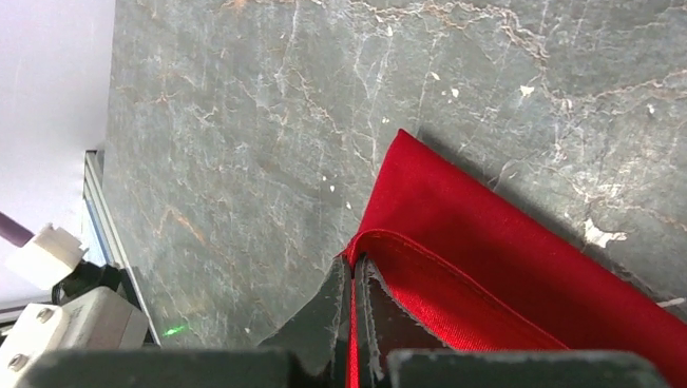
Looking at this photo, what's the depth of pixel (474, 295) (inches)?

I'd say 5.7 inches.

Looking at this photo, what's the depth of pixel (574, 91) (inches)?

I'd say 4.8 inches.

Looking at this photo, what's the depth of pixel (588, 220) (inches)?

I'd say 4.8 inches.

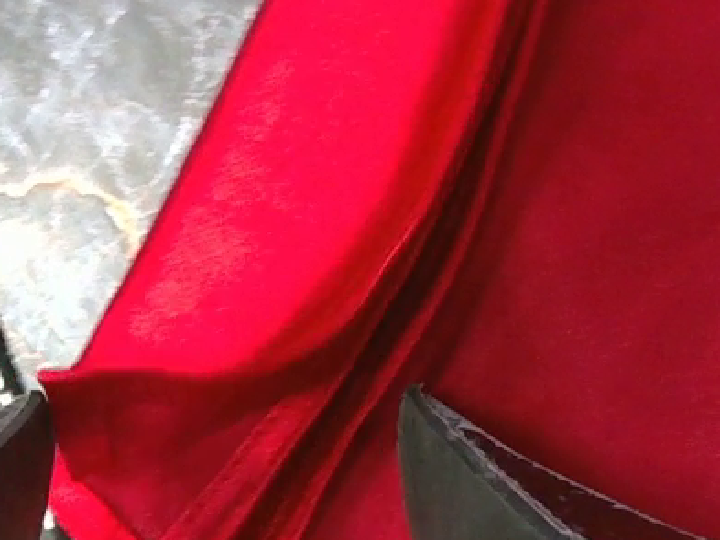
Looking at this photo, what's the depth of pixel (709, 295) (inches)?

I'd say 5.5 inches.

Looking at this photo, what's the depth of pixel (268, 469) (inches)?

I'd say 5.9 inches.

Looking at this photo, what's the depth of pixel (61, 447) (inches)?

I'd say 5.6 inches.

